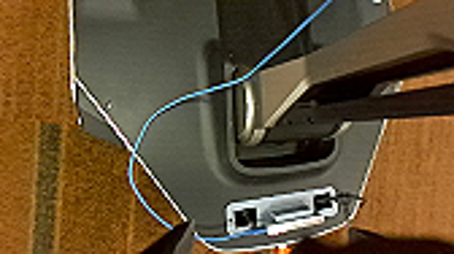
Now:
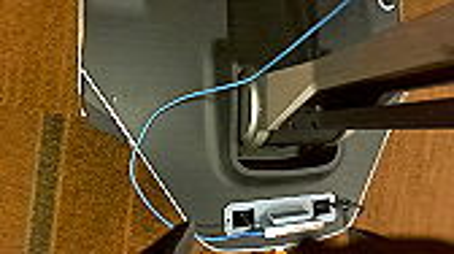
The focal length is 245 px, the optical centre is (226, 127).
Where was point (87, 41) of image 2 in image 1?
[79, 49]
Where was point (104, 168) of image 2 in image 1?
[103, 176]
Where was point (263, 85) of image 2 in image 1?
[257, 82]
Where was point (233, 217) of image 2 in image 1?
[236, 217]
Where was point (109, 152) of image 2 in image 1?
[107, 159]
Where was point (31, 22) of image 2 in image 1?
[22, 34]
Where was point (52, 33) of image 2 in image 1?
[44, 43]
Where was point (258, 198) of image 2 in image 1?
[258, 196]
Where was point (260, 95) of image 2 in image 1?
[255, 93]
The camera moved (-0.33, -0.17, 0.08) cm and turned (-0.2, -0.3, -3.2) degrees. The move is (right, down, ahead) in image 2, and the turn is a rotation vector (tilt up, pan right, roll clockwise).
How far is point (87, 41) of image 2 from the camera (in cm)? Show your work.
In image 1: (79, 49)
Lens distortion: small
Without the rotation = (79, 49) rotated by (0.2, 0.3, 3.2) degrees = (85, 40)
Shift in x = 85 − 87 = -2 px, too small to triangulate
Estimated depth ≈ 36.8 cm
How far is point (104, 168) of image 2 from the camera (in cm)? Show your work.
In image 1: (103, 176)
Lens distortion: small
Without the rotation = (103, 176) rotated by (0.2, 0.3, 3.2) degrees = (102, 168)
Shift in x = 102 − 104 = -2 px, too small to triangulate
Estimated depth ≈ 65.1 cm
